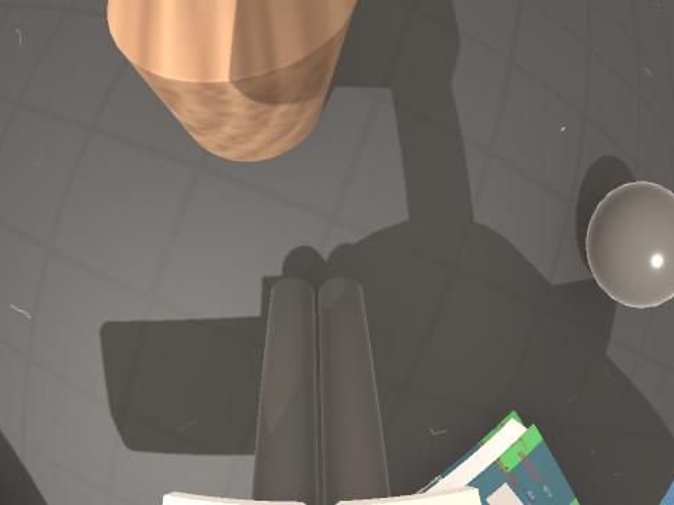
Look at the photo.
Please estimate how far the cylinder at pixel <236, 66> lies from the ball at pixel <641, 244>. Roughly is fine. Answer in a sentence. As the crow flies, the cylinder at pixel <236, 66> to the ball at pixel <641, 244> is 10 centimeters.
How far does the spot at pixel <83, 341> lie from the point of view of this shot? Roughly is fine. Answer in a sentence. The spot at pixel <83, 341> has a depth from the camera of 8 centimeters.
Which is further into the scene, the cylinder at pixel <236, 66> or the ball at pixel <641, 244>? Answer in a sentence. In terms of distance to the camera, between the cylinder at pixel <236, 66> and the ball at pixel <641, 244> the larger belongs to the ball.
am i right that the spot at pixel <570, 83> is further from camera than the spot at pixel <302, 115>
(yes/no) Yes
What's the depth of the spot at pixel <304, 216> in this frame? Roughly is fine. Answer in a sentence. The camera depth at the spot at pixel <304, 216> is 9 centimeters.
